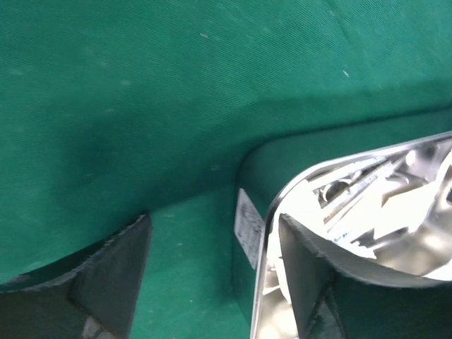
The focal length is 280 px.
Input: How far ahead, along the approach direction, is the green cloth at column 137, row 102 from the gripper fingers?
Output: ~20 mm
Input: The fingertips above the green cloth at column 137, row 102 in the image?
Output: no
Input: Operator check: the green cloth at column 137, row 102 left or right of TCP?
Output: left
